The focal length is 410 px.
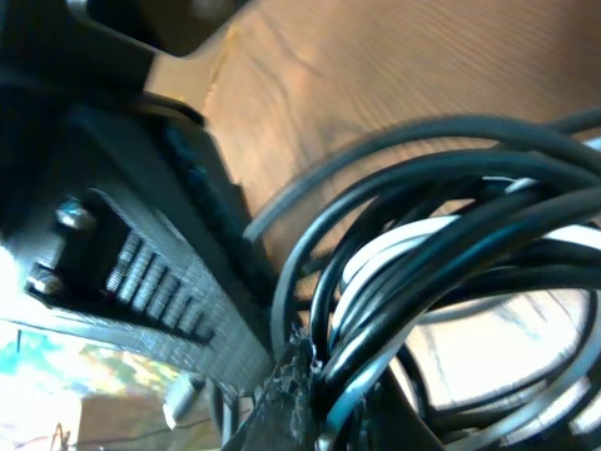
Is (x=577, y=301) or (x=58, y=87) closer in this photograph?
(x=58, y=87)

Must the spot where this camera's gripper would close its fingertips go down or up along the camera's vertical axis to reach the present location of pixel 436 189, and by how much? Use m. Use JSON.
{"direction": "up", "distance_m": 0.041}

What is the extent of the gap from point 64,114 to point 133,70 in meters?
0.035

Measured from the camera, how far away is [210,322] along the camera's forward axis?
0.337 ft

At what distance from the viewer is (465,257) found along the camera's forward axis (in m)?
0.064

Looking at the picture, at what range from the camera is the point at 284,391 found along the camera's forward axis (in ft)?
0.223

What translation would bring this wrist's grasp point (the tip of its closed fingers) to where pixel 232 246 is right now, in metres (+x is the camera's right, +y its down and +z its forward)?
(-0.024, -0.029, 0.022)

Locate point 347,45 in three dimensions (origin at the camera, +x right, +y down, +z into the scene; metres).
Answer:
(0.050, -0.189, 0.422)

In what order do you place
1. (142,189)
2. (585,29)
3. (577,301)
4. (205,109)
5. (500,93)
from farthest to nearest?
(205,109)
(500,93)
(585,29)
(577,301)
(142,189)

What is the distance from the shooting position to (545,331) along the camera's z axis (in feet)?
0.638

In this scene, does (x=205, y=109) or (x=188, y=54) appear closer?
(x=188, y=54)

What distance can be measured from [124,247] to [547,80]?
0.234 m

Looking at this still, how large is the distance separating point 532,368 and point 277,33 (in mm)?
565

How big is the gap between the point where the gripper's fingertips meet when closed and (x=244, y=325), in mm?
22

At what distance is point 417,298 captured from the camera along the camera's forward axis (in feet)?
0.214

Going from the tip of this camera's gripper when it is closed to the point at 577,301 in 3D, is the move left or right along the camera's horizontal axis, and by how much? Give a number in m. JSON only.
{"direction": "right", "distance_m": 0.126}

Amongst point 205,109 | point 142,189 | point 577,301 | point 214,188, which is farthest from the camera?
point 205,109

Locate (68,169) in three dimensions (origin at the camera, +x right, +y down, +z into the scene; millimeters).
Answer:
(-55, -13, 99)

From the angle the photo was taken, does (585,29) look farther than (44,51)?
Yes

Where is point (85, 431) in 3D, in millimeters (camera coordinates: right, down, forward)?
(-732, 705, 1423)

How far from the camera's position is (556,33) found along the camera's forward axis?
221mm

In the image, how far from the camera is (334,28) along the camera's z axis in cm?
45.2

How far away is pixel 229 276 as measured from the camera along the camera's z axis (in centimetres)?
10.6

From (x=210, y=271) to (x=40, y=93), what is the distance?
5.8 cm

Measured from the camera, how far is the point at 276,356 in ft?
0.340

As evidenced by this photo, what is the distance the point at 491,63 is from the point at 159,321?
0.839 feet

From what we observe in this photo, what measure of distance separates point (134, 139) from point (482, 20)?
26.1cm
